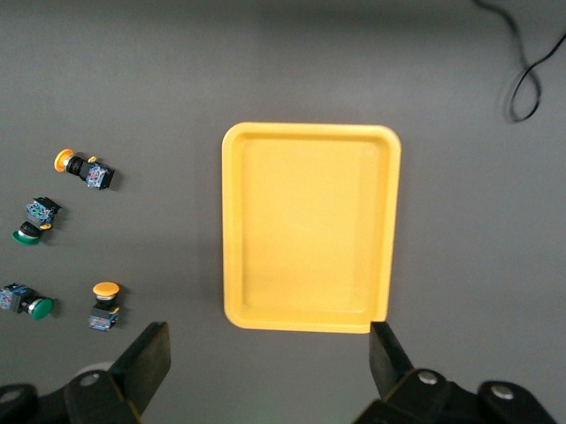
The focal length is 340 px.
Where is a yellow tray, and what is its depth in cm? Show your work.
Position in the image: (309, 189)
Edge pixels: (306, 329), (312, 124)
Size in the image = √((312 - 306)² + (329 - 124)²) = 205 px
Physical size ≈ 33.1 cm
Distance from the camera = focal length × physical size / size in the image = 340 × 33.1 / 205 = 54.9 cm
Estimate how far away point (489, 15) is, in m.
0.49
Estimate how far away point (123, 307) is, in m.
0.61
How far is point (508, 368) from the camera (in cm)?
59.3
